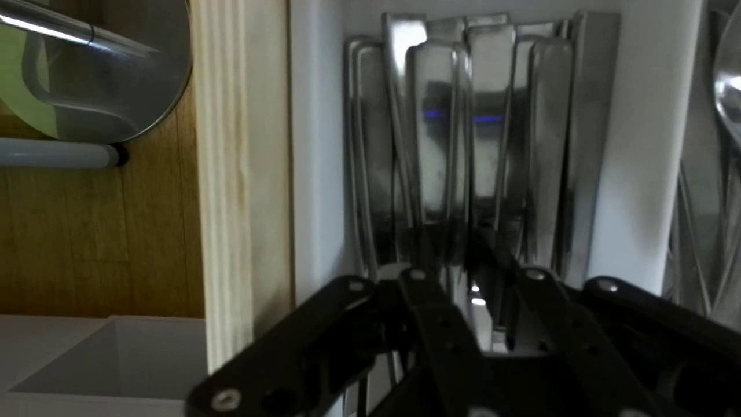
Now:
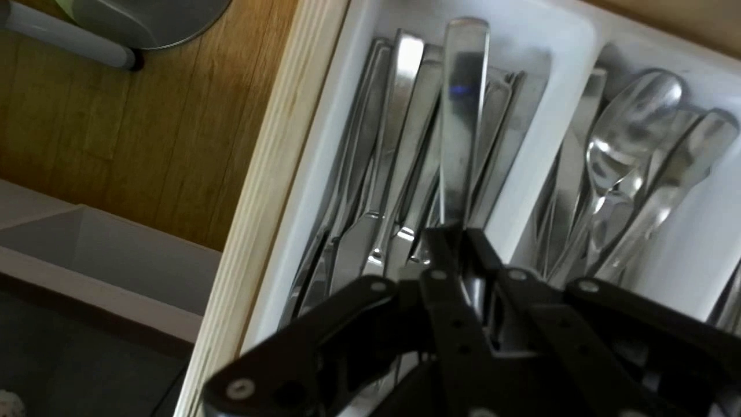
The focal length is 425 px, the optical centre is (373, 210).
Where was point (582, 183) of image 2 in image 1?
[720, 149]
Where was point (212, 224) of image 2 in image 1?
hidden
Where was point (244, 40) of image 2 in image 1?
hidden
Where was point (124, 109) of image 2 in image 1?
[124, 206]
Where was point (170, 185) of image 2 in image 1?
[192, 267]
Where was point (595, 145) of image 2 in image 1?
[726, 84]
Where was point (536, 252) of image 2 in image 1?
[676, 266]
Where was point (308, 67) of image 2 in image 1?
[246, 122]
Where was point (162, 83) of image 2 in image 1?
[153, 168]
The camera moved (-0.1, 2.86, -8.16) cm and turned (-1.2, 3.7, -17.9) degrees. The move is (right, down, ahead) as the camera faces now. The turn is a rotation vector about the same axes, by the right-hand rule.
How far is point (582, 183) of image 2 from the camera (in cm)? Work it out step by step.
In image 1: (720, 149)
Lens distortion: small
Corrected for the turn = (720, 149) rotated by (1.2, -3.7, 17.9) degrees = (680, 244)
Parallax in x = 680 - 582 = 98 px
Pixels from centre = 680 - 373 = 307 px
Depth = (focal length * move right - pixels from centre * move ahead) / parallax = (425 * (-0.1) - 307 * (-8.16)) / 98 = (-42.5 - (-2505.12)) / 98 = 2462.62 / 98 = 25.1 cm
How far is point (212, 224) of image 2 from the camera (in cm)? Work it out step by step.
In image 1: hidden, so can't triangulate
Estimated depth ≈ 102.5 cm
